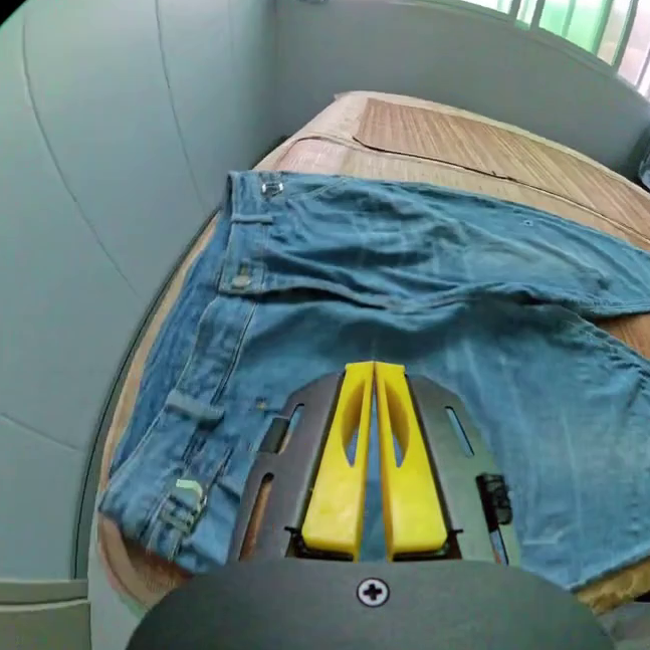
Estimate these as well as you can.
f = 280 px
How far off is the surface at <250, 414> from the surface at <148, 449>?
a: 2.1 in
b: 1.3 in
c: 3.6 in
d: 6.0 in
c
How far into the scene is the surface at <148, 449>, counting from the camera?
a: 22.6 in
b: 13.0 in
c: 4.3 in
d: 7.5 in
d
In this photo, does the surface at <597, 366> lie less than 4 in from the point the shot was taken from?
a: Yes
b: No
b
